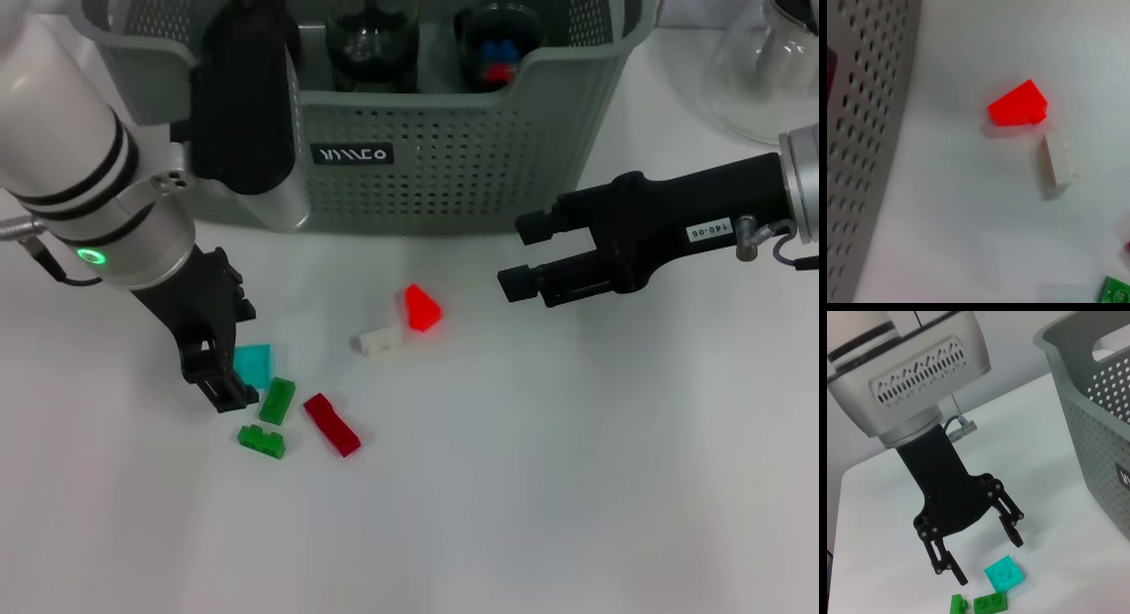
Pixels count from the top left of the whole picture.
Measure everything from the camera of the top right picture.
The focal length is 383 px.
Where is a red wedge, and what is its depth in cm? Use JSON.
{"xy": [1018, 104], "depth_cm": 22.8}
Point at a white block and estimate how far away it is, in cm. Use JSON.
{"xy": [1059, 160], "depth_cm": 22.1}
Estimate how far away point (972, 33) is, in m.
0.253
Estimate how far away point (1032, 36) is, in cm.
25.1
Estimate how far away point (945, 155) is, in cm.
23.7
